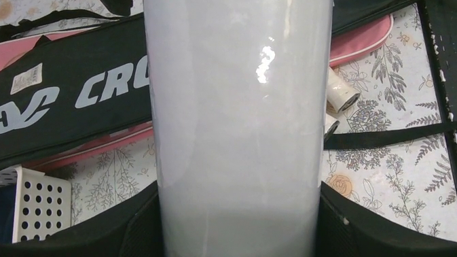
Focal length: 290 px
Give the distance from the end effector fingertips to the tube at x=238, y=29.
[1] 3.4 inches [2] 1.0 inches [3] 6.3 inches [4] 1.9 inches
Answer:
1
